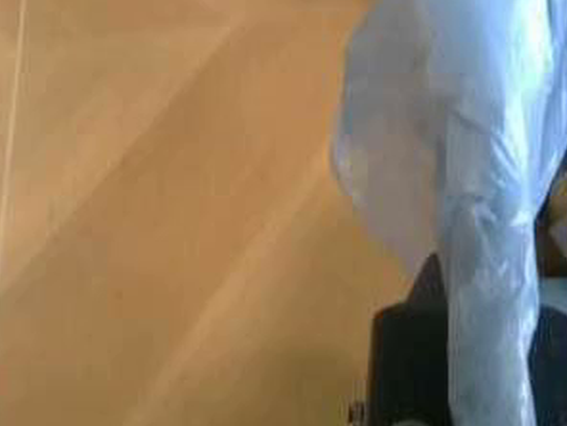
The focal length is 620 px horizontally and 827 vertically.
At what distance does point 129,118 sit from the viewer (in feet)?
1.957

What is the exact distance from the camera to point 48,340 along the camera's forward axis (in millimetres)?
507

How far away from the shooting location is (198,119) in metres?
0.589

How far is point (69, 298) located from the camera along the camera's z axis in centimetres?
52.2

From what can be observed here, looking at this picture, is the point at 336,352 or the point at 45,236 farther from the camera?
the point at 45,236

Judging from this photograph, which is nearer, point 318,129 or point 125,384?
point 125,384

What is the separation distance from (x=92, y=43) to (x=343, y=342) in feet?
1.086

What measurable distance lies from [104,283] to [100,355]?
0.047 m

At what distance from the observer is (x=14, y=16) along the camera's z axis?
0.665 metres

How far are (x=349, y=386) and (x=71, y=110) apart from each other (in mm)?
316

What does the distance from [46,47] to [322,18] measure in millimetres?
257

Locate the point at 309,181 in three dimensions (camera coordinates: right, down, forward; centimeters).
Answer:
(2.5, -2.0, 55.2)

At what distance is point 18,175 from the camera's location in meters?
0.578

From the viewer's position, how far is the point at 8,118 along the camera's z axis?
0.608 meters

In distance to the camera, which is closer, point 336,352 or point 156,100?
point 336,352

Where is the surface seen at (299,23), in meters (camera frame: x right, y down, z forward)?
(0.020, -0.138, 0.634)

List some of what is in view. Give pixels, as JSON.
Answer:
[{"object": "blue bag liner", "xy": [491, 403]}]

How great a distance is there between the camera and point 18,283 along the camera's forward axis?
0.532 meters
